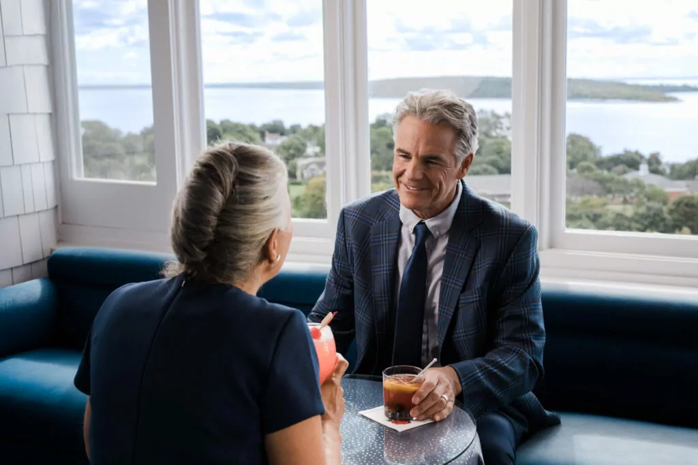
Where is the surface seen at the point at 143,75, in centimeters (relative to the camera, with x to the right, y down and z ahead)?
(-92, -70, 368)

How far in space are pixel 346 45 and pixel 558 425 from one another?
5.34 feet

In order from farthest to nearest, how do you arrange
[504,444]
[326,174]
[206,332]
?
[326,174], [504,444], [206,332]

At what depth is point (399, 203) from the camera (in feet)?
7.55

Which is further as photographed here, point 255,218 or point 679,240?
point 679,240

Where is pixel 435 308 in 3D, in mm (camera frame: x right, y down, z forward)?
(229, 201, 2195)

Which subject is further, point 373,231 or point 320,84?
point 320,84

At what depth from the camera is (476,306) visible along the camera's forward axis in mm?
2129

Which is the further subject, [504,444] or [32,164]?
[32,164]

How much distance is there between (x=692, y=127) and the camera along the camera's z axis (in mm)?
2740

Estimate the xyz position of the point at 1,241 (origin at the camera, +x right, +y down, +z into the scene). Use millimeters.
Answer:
(-1498, 38, 3562)

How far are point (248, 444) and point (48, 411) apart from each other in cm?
181

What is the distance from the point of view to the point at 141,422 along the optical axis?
1232 millimetres

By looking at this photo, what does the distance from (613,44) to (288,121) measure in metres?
1.33

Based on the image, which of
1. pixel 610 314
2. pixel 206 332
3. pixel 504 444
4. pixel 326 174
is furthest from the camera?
pixel 326 174

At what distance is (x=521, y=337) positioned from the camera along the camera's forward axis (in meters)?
2.12

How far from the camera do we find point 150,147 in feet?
12.3

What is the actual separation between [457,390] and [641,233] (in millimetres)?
1196

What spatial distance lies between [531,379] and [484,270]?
31 cm

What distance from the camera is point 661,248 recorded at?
9.11 ft

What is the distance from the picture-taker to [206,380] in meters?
1.22

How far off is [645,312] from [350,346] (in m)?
0.90

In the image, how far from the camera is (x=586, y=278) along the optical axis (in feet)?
9.35
